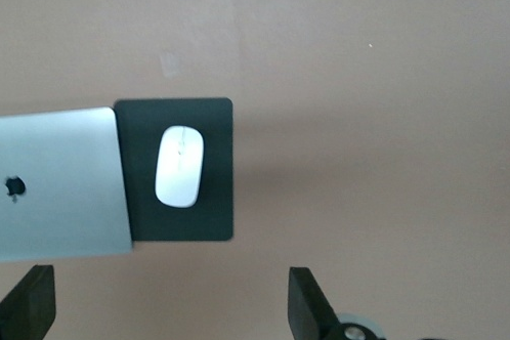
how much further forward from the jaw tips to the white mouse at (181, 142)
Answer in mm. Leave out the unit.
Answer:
378
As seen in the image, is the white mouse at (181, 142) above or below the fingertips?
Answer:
Above
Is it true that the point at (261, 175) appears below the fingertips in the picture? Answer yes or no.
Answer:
No
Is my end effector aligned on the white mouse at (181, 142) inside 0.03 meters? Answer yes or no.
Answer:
Yes
